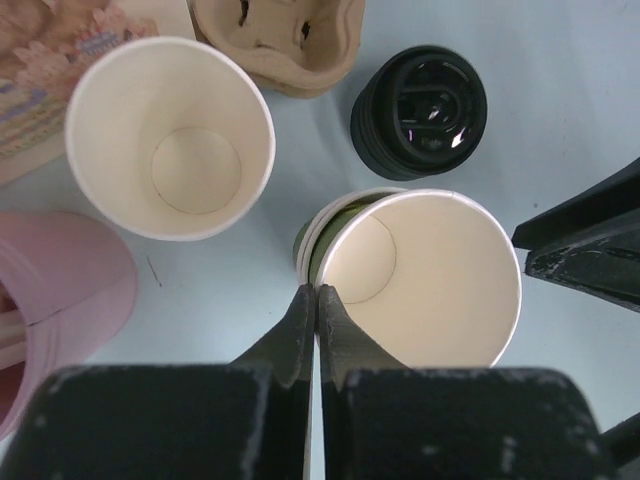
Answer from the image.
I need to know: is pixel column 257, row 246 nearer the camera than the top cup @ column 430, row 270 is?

no

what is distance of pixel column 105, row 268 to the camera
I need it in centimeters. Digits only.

22.9

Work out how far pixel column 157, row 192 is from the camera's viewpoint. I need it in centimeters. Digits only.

26.4

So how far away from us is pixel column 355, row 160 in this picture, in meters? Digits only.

0.322

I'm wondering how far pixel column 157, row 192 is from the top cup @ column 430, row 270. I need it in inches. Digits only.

7.3

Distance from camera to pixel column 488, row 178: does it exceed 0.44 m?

no

